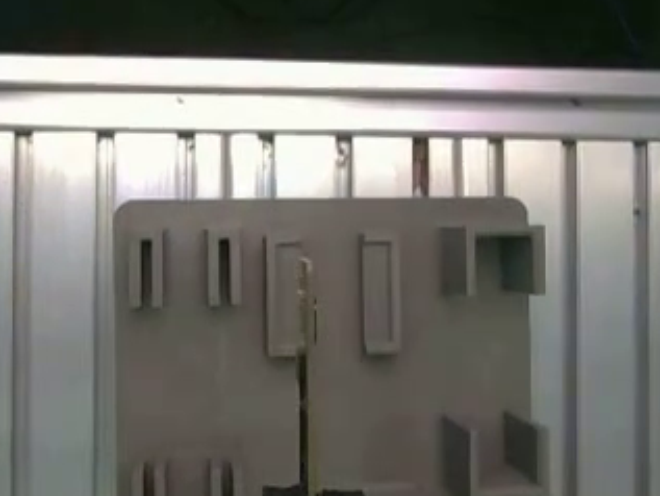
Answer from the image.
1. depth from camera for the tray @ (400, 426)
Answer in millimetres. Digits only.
418
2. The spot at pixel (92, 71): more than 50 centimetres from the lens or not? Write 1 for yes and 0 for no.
0
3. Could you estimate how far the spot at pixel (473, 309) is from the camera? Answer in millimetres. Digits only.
425
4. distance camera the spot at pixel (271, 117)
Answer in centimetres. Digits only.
41.3
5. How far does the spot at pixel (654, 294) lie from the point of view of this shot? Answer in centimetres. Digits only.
45.0
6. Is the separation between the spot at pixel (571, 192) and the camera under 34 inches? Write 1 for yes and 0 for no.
1
